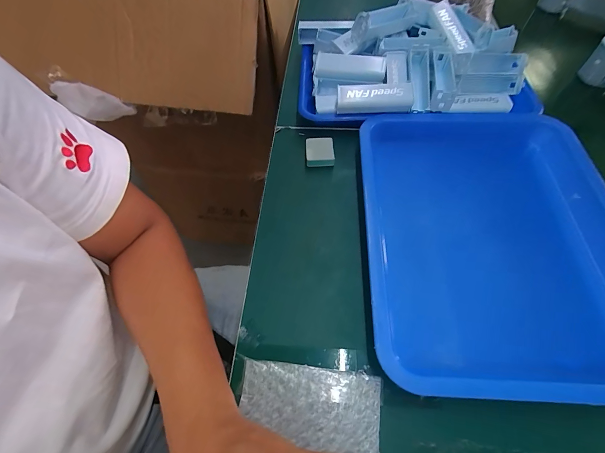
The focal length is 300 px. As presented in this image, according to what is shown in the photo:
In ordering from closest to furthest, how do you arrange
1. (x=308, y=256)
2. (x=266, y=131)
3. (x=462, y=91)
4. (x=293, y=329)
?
(x=293, y=329), (x=308, y=256), (x=462, y=91), (x=266, y=131)

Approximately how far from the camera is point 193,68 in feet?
1.656

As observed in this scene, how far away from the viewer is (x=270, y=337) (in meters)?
0.294

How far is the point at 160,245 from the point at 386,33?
45.2 centimetres

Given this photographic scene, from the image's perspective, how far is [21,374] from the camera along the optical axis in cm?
23.0

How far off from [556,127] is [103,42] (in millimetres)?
689

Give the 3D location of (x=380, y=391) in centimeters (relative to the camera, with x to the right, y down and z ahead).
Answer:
(7.0, 14.7, 26.5)

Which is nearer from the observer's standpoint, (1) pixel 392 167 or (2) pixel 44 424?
(2) pixel 44 424

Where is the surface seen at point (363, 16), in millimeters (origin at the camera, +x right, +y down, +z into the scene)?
(91, -310, 440)

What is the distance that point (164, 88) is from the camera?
20.13 inches

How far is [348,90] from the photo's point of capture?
1.326 ft

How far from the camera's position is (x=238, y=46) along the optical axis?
48.5 cm

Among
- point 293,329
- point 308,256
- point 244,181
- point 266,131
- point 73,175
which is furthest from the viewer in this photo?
point 244,181

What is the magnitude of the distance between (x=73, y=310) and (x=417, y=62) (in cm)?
53.2

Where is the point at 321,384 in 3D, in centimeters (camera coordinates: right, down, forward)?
(1.7, 14.3, 26.9)

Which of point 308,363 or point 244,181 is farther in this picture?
point 244,181

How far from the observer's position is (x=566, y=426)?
0.816 ft

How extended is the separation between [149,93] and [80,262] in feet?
1.199

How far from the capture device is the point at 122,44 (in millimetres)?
493

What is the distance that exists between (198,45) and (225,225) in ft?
2.618

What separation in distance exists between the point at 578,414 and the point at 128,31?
74.3cm

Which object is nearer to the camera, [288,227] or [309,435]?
[309,435]

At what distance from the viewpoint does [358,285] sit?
0.323m
